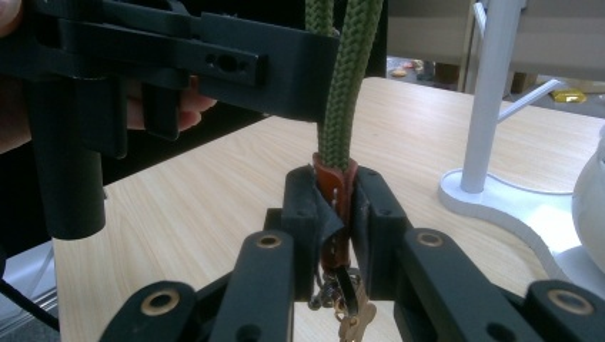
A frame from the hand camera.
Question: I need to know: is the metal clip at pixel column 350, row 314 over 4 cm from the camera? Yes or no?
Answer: yes

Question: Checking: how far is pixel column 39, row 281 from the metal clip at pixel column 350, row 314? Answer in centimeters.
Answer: approx. 151.8 cm

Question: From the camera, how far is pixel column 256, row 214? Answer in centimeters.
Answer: approx. 32.5 cm

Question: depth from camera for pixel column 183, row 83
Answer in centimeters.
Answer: approx. 9.6 cm

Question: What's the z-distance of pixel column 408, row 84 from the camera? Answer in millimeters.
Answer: approx. 585 mm

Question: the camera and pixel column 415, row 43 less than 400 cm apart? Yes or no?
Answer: yes

